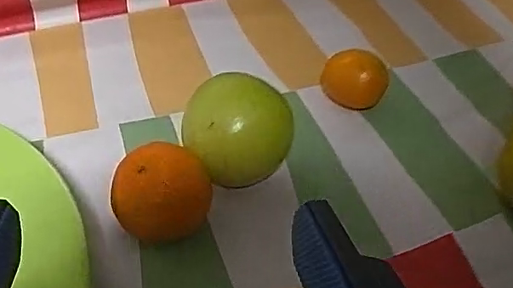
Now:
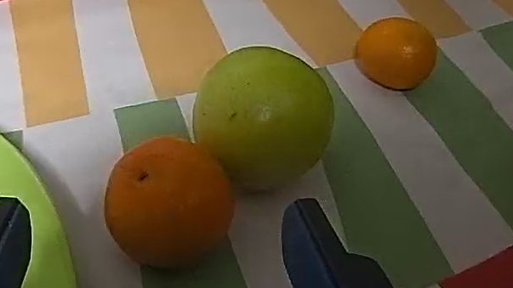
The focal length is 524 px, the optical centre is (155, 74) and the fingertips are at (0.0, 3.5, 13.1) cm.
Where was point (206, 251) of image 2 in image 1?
[190, 229]
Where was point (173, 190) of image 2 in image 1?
[164, 180]
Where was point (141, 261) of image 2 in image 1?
[139, 236]
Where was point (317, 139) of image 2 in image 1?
[280, 146]
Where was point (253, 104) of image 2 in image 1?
[227, 116]
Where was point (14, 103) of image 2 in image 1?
[36, 117]
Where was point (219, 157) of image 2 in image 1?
[200, 157]
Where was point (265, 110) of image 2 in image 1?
[236, 121]
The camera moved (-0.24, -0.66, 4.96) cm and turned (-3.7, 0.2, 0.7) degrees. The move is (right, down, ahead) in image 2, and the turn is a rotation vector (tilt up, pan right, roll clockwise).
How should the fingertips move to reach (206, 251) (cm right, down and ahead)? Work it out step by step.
Same point in image 1: (190, 229)
Lens distortion: small
Corrected for the turn = (190, 229) rotated by (3.7, -0.2, -0.7) degrees = (189, 192)
Shift in y = 192 - 251 = -59 px
Pixels from centre = 192 - 74 = 118 px
Depth = (focal length * move down - pixels from centre * move ahead) / shift = (524 * (-0.66) - 118 * 4.96) / (-59) = (-345.84 - 585.28) / (-59) = -931.12 / (-59) = 15.8 cm
Right of the camera: about 1.6 cm
Down from the camera: about 5.6 cm
From the fingertips = (right, down, depth) - fingertips = (1.6, 5.6, 15.8) - (0.0, 3.5, 13.1) = (1.6, 2.1, 2.7) cm
Between the fingers? no
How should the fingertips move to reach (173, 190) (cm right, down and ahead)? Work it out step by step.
Same point in image 1: (164, 180)
Lens distortion: small
Corrected for the turn = (164, 180) rotated by (3.7, -0.2, -0.7) degrees = (163, 145)
Shift in y = 145 - 190 = -45 px
Pixels from centre = 145 - 74 = 71 px
Depth = (focal length * move down - pixels from centre * move ahead) / shift = (524 * (-0.66) - 71 * 4.96) / (-45) = (-345.84 - 352.16) / (-45) = -698 / (-45) = 15.5 cm
Right of the camera = (x - centre x) * depth / focal length = (173 - 155) * 15.5 / 524 = 0.5 cm
Down from the camera = (y - centre y) * depth / focal length = (190 - 74) * 15.5 / 524 = 3.4 cm
From the fingertips = (right, down, depth) - fingertips = (0.5, 3.4, 15.5) - (0.0, 3.5, 13.1) = (0.5, -0.1, 2.4) cm
Between the fingers? no
